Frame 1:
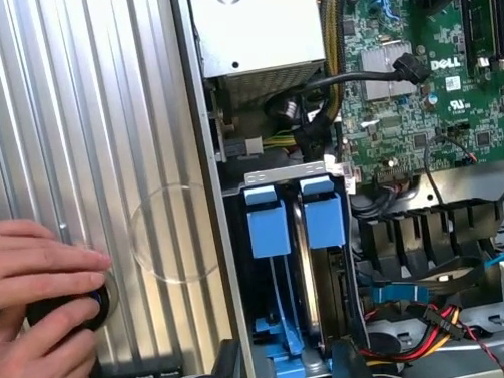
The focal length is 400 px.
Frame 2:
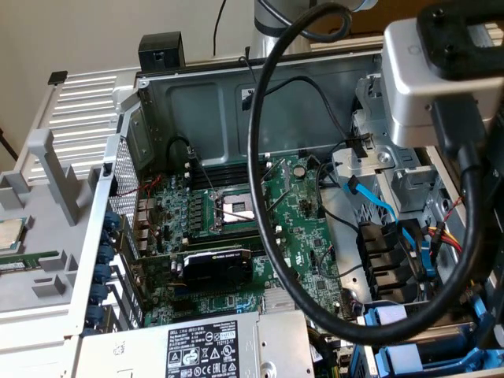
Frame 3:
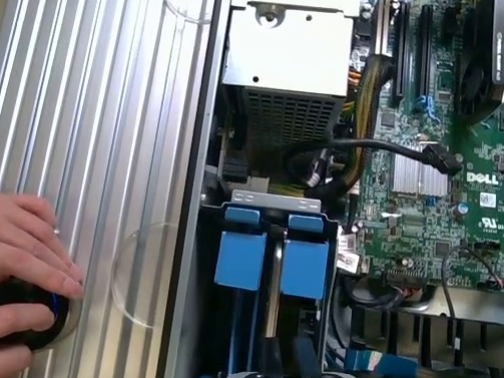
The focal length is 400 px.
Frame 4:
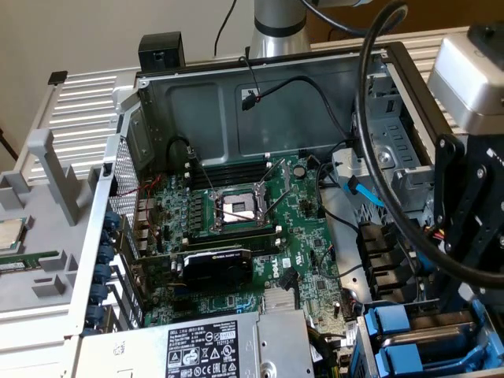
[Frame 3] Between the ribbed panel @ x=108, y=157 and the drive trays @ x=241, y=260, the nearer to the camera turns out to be the drive trays.
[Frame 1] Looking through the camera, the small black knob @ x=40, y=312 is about 32.6 centimeters away.
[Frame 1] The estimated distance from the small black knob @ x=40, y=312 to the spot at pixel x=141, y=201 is 12.6 centimeters.
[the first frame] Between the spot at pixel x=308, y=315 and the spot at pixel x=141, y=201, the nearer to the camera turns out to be the spot at pixel x=308, y=315.
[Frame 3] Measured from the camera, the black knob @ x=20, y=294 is 30.3 centimeters away.
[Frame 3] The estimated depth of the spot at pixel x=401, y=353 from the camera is 23.8 centimeters.
